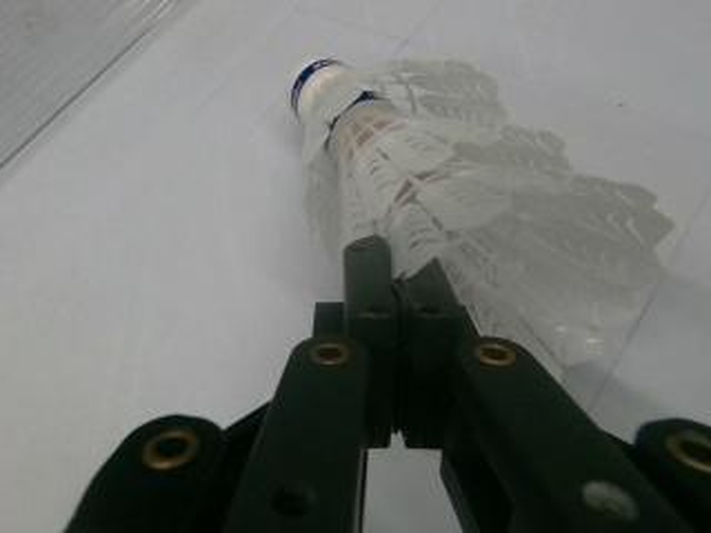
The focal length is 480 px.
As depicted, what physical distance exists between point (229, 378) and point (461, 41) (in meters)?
0.156

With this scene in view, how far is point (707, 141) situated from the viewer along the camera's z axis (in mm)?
153

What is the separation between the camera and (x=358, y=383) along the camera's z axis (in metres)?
0.067

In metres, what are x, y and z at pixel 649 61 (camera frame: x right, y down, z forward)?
(0.104, -0.073, 0.171)

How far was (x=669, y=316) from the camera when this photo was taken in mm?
132

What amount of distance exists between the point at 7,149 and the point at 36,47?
70 mm

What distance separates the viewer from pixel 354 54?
0.202m

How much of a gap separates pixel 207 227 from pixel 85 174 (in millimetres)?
70

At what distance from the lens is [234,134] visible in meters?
0.196

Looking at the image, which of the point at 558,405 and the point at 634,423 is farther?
the point at 634,423

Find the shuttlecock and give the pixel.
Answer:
(454, 189)

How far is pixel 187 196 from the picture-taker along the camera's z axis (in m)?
0.186

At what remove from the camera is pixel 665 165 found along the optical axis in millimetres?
152

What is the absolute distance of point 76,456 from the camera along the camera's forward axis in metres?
0.147

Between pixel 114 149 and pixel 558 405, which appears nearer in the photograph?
pixel 558 405

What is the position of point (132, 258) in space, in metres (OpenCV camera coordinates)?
(-0.083, -0.003, 0.177)

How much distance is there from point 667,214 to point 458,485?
0.381 feet
